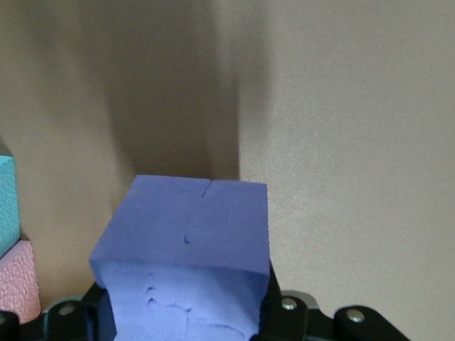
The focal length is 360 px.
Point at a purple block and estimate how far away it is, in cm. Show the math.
Pixel: (180, 259)
Opposite edges: (92, 267), (269, 267)
Size in pixels = 269 - 92 = 177 px
True size ≈ 6.0 cm
Distance from the camera = focal length × true size / size in pixels = 360 × 6.0 / 177 = 12.2 cm
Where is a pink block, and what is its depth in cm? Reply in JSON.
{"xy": [9, 289], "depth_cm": 22.5}
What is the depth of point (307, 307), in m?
0.113
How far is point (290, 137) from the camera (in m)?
0.221
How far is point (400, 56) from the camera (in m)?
0.206
